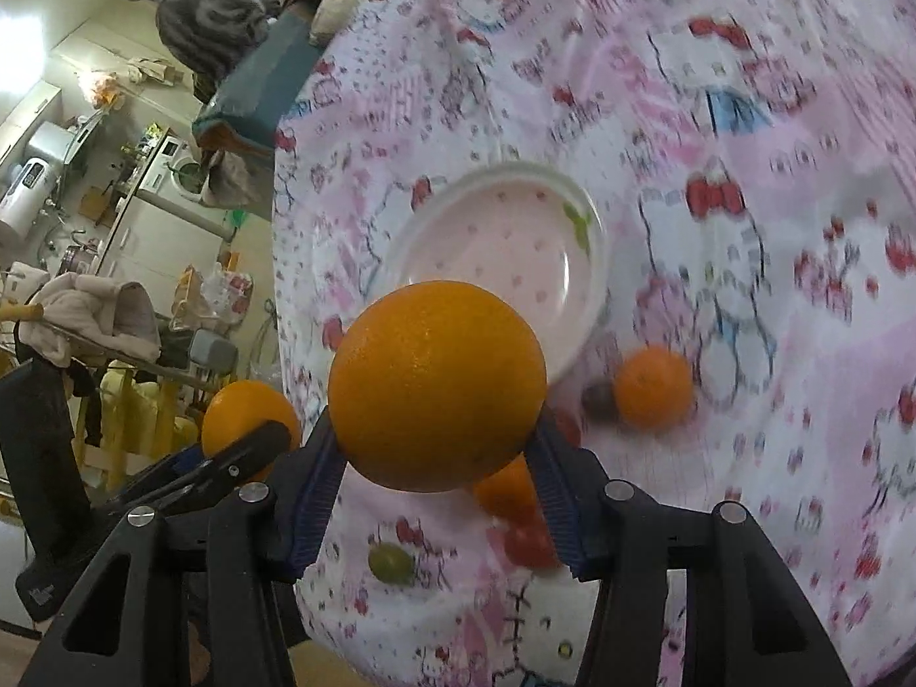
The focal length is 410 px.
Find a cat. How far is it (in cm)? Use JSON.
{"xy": [209, 23], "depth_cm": 47.9}
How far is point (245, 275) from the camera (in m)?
1.96
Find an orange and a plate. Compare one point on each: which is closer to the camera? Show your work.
Orange: at (439, 373), depth ≈ 9.8 cm
Plate: at (516, 231), depth ≈ 30.1 cm
Depths: 9.8 < 30.1
Closer to the camera: orange
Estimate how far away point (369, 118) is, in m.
0.48
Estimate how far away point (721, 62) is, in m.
0.19
